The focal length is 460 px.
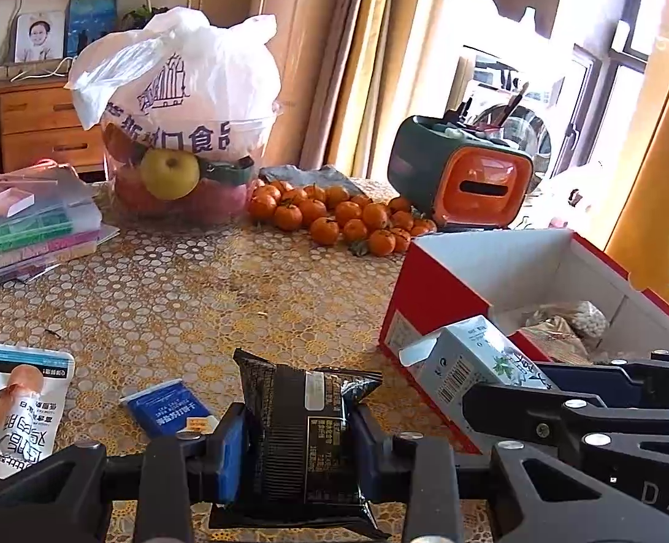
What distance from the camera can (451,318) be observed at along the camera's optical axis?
33.7 cm

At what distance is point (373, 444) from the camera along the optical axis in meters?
0.103

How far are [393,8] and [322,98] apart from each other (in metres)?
0.442

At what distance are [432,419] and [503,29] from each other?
6.097 ft

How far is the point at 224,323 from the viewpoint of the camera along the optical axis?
0.399 metres

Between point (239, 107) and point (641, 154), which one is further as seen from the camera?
point (641, 154)

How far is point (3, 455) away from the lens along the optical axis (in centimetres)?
21.5

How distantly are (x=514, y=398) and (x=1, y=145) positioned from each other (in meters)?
1.645

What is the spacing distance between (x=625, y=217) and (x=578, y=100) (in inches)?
78.18

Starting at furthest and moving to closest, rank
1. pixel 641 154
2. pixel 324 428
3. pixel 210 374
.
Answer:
pixel 641 154 → pixel 210 374 → pixel 324 428

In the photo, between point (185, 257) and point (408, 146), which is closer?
point (185, 257)

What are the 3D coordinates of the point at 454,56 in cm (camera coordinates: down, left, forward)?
(-82.7, -46.7, 158.3)

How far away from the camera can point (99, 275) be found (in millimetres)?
417

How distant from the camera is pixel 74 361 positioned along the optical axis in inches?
11.71

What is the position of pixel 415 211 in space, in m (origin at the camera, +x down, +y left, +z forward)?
(-0.090, -0.121, 0.673)

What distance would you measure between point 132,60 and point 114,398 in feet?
1.011

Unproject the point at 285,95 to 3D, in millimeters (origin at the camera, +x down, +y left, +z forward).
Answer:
(-661, 174, 1622)

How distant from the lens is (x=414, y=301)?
1.210 feet

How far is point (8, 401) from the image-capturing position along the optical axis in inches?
9.77

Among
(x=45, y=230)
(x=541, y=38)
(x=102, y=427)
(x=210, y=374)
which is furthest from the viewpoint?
(x=541, y=38)

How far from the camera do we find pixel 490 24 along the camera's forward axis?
5.301ft

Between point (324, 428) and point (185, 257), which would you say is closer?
point (324, 428)

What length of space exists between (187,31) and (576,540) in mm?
503
